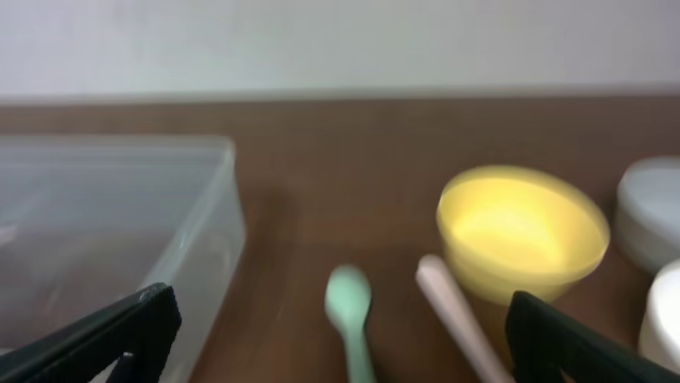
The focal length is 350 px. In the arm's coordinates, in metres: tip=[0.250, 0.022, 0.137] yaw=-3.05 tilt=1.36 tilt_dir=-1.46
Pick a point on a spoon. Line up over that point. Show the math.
Spoon: pixel (436, 280)
Going straight down, the gripper lands: below the image
Offset right in the image ≈ 0.063 m
Offset up in the image ≈ 0.122 m
Image right, in the arm's axes = (cos(yaw), sin(yaw)) = (cos(-3.05), sin(-3.05)) = (-0.996, -0.091)
Image up, in the arm's axes = (-sin(yaw), cos(yaw)) = (0.091, -0.996)
Move = offset right * image right + offset up * image up = 0.063 * (-0.996, -0.091) + 0.122 * (0.091, -0.996) = (-0.052, -0.127) m
Target = tip + move = (0.250, 0.022) + (-0.052, -0.127) = (0.198, -0.105) m
Distance to move = sqrt((-0.052)^2 + (-0.127)^2) = 0.137 m
Already lined up (within 0.02 m)? 0.137 >= 0.02, so no
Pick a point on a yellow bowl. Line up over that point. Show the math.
Yellow bowl: pixel (525, 229)
Going straight down, the gripper lands: below the image
Offset right in the image ≈ 0.158 m
Offset up in the image ≈ 0.178 m
Image right, in the arm's axes = (cos(yaw), sin(yaw)) = (cos(-3.05), sin(-3.05)) = (-0.996, -0.091)
Image up, in the arm's axes = (-sin(yaw), cos(yaw)) = (0.091, -0.996)
Move = offset right * image right + offset up * image up = 0.158 * (-0.996, -0.091) + 0.178 * (0.091, -0.996) = (-0.141, -0.192) m
Target = tip + move = (0.250, 0.022) + (-0.141, -0.192) = (0.109, -0.170) m
Distance to move = sqrt((-0.141)^2 + (-0.192)^2) = 0.238 m
Already lined up (within 0.02 m)? 0.238 >= 0.02, so no
